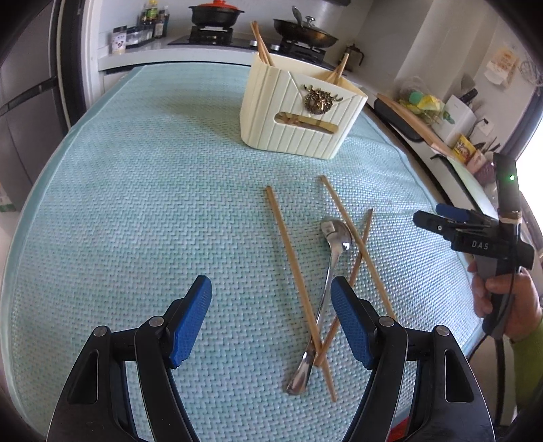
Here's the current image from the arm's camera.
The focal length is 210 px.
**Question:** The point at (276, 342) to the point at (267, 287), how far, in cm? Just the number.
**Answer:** 4.9

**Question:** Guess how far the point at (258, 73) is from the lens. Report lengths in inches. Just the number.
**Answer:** 8.4

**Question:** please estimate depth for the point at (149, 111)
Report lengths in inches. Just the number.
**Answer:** 11.5

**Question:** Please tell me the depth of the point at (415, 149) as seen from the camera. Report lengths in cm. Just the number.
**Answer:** 48.8

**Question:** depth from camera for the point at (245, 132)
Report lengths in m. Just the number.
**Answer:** 0.279

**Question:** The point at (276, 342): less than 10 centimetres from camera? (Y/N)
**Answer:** N.

